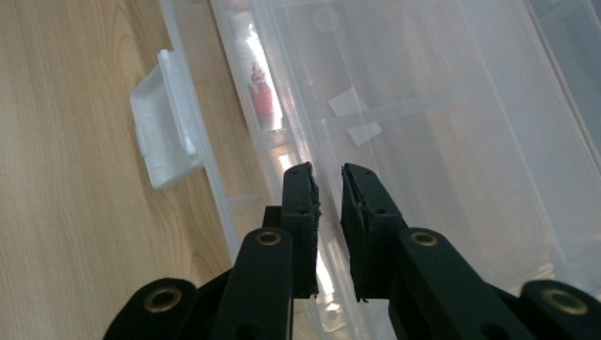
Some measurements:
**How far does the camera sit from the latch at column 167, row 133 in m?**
0.189 metres.

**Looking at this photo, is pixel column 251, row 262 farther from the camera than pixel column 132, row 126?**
No.

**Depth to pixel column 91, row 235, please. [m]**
0.224 metres.

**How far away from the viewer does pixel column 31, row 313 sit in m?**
0.206 metres.

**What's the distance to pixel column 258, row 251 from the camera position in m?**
0.070 metres.

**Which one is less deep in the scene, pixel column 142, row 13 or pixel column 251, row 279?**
Pixel column 251, row 279.

